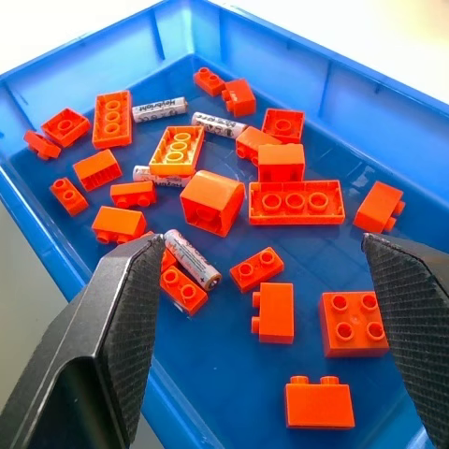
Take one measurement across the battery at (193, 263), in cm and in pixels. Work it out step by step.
Physical span ≈ 4.3 cm
Opposite edges: (164, 234), (215, 285)
Span in the image = sqrt((215 - 164)^2 + (285 - 234)^2) = 72 px
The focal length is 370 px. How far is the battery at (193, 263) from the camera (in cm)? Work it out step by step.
Depth = focal length * physical span / span in the image = 370 * 4.3 / 72 = 22.1 cm
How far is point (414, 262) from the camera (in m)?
0.076
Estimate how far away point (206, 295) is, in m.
0.199
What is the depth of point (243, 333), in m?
0.191
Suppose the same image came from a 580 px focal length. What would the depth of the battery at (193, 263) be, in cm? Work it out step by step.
Depth = focal length * physical span / span in the image = 580 * 4.3 / 72 = 34.6 cm
